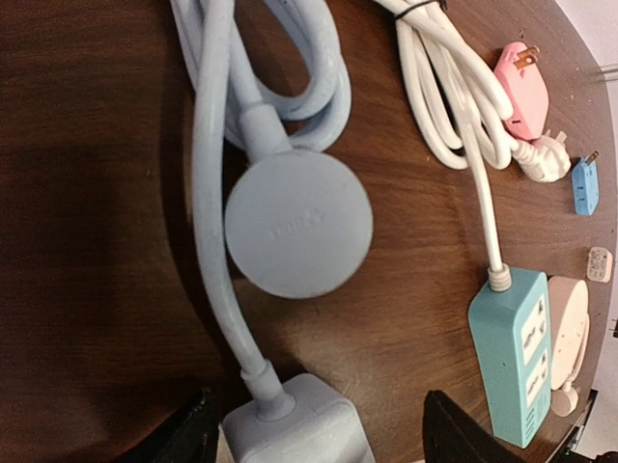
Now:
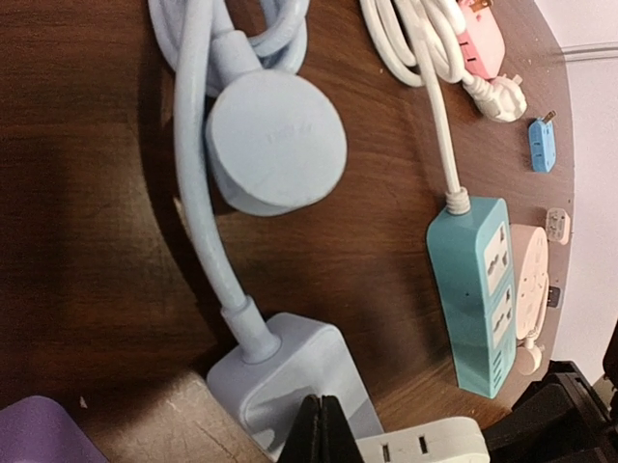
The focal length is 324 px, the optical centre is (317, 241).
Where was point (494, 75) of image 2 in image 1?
[539, 135]
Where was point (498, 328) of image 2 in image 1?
[532, 389]
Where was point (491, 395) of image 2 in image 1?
[524, 445]
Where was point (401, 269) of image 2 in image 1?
[442, 347]
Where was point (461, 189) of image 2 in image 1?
[503, 267]
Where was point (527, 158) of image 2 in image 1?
[570, 203]
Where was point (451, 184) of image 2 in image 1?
[494, 263]
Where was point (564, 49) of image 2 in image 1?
[603, 68]
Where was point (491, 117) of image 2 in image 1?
[535, 179]
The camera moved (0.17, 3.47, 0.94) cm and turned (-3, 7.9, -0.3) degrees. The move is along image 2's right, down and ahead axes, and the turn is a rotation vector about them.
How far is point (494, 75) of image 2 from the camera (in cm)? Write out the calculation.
Same point in image 1: (539, 135)
Lens distortion: too large to triangulate
Estimated depth ≈ 18.5 cm
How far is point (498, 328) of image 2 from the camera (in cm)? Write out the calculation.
Same point in image 1: (532, 389)
Lens distortion: too large to triangulate
Estimated depth ≈ 18.7 cm
